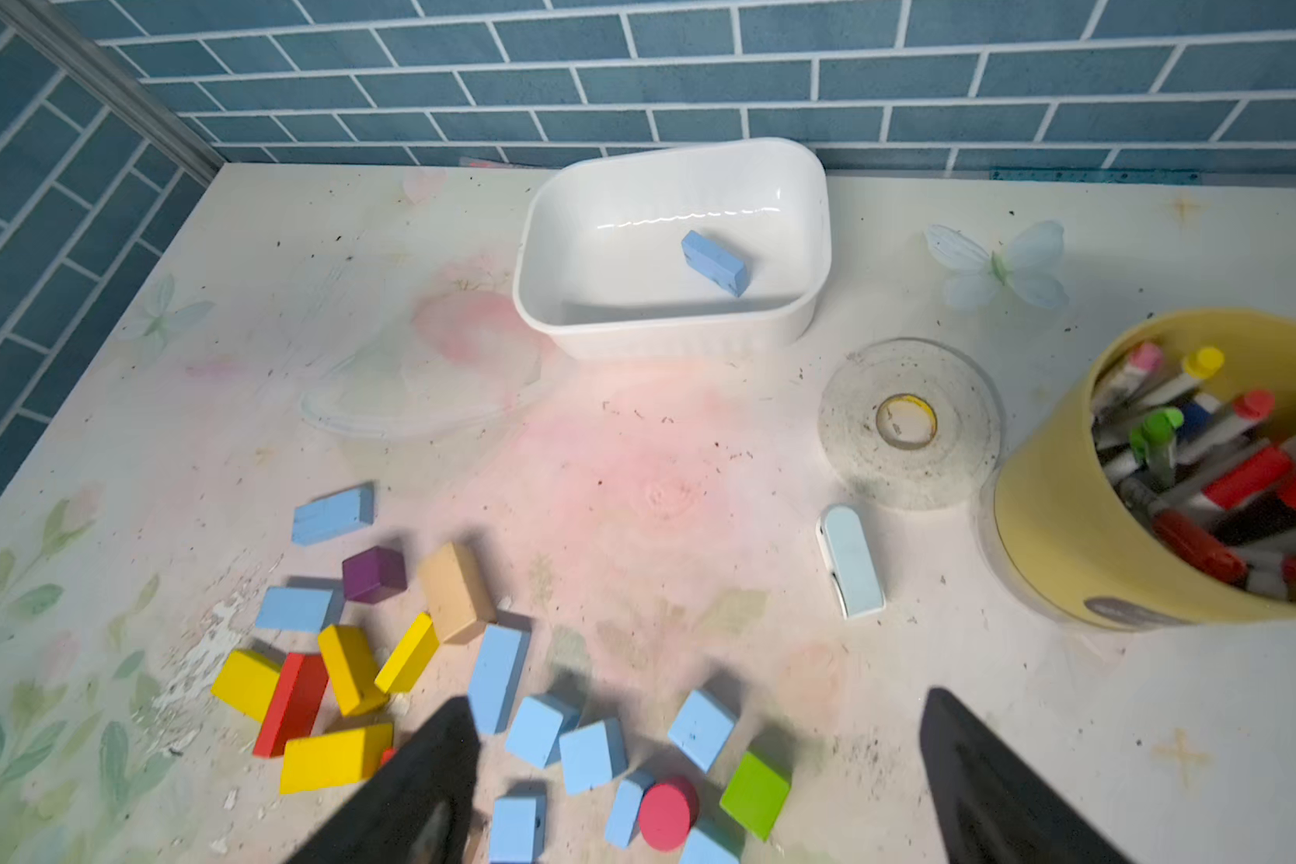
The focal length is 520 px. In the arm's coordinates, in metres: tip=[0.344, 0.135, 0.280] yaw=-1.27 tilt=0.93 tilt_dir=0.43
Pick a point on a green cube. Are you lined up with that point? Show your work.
Green cube: pixel (754, 796)
Where the gripper would land, going straight down: (762, 699)
Gap right in the picture ≈ -0.005 m
Gap up in the picture ≈ -0.044 m
Picture right, in the arm's axes = (cos(yaw), sin(yaw)) = (cos(-1.27), sin(-1.27)) = (0.296, -0.955)
Picture up, in the arm's axes = (-sin(yaw), cos(yaw)) = (0.955, 0.296)
Move = gap right × picture right + gap up × picture up = -0.005 × (0.296, -0.955) + (-0.044) × (0.955, 0.296) = (-0.043, -0.008) m
New position = tip + move = (0.344, 0.135) + (-0.043, -0.008) = (0.301, 0.127) m
Distance to move = √((-0.043)² + (-0.008)²) = 0.044 m
Lined up (within 0.02 m)? 0.044 ≥ 0.02, so no
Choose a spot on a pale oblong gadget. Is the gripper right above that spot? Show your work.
Pale oblong gadget: pixel (851, 562)
Where the gripper would land, going straight down: (762, 699)
Gap right in the picture ≈ 0.060 m
Gap up in the picture ≈ 0.071 m
Picture right, in the arm's axes = (cos(yaw), sin(yaw)) = (cos(-1.27), sin(-1.27)) = (0.296, -0.955)
Picture up, in the arm's axes = (-sin(yaw), cos(yaw)) = (0.955, 0.296)
Move = gap right × picture right + gap up × picture up = 0.060 × (0.296, -0.955) + 0.071 × (0.955, 0.296) = (0.086, -0.036) m
New position = tip + move = (0.344, 0.135) + (0.086, -0.036) = (0.430, 0.099) m
Distance to move = √(0.086² + (-0.036)²) = 0.093 m
Lined up (within 0.02 m)? 0.093 ≥ 0.02, so no
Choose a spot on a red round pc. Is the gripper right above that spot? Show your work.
Red round pc: pixel (668, 815)
Where the gripper would land, going straight down: (762, 699)
Gap right in the picture ≈ -0.055 m
Gap up in the picture ≈ -0.054 m
Picture right, in the arm's axes = (cos(yaw), sin(yaw)) = (cos(-1.27), sin(-1.27)) = (0.296, -0.955)
Picture up, in the arm's axes = (-sin(yaw), cos(yaw)) = (0.955, 0.296)
Move = gap right × picture right + gap up × picture up = -0.055 × (0.296, -0.955) + (-0.054) × (0.955, 0.296) = (-0.068, 0.037) m
New position = tip + move = (0.344, 0.135) + (-0.068, 0.037) = (0.276, 0.172) m
Distance to move = √((-0.068)² + 0.037²) = 0.077 m
Lined up (within 0.02 m)? 0.077 ≥ 0.02, so no
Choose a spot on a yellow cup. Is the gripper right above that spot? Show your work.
Yellow cup: pixel (1064, 512)
Where the gripper would land, going straight down: (762, 699)
Gap right in the picture ≈ 0.145 m
Gap up in the picture ≈ 0.072 m
Picture right, in the arm's axes = (cos(yaw), sin(yaw)) = (cos(-1.27), sin(-1.27)) = (0.296, -0.955)
Picture up, in the arm's axes = (-sin(yaw), cos(yaw)) = (0.955, 0.296)
Move = gap right × picture right + gap up × picture up = 0.145 × (0.296, -0.955) + 0.072 × (0.955, 0.296) = (0.112, -0.117) m
New position = tip + move = (0.344, 0.135) + (0.112, -0.117) = (0.456, 0.018) m
Distance to move = √(0.112² + (-0.117)²) = 0.162 m
Lined up (within 0.02 m)? 0.162 ≥ 0.02, so no
